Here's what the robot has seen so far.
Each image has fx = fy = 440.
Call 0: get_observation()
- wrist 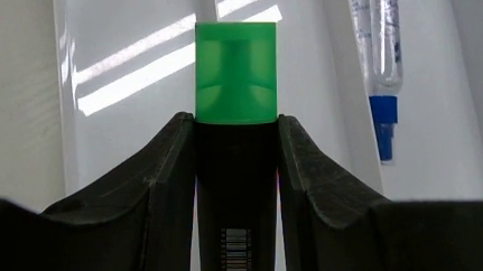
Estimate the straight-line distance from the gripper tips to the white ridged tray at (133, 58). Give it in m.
0.118 metres

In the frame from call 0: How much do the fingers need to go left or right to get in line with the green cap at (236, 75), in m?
Left: 0.001 metres

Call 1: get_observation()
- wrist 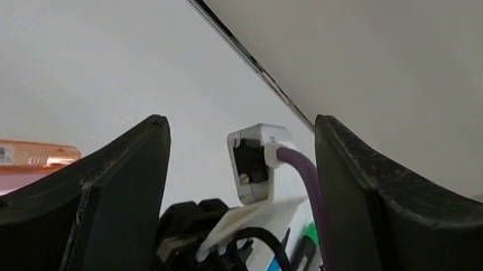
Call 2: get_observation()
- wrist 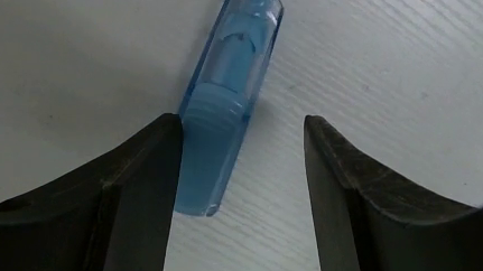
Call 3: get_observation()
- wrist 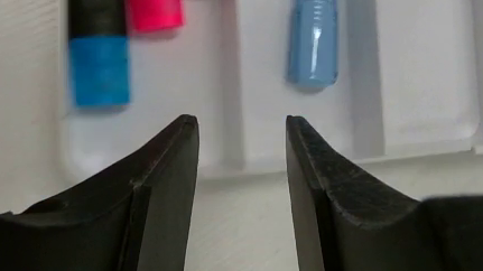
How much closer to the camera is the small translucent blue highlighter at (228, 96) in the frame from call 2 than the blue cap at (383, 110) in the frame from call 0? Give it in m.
0.108 metres

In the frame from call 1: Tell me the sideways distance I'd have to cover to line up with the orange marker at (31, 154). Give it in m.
Left: 0.186 metres

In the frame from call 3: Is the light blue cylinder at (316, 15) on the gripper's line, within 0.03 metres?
No

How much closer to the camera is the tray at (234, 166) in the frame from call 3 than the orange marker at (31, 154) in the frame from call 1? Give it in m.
0.130 metres

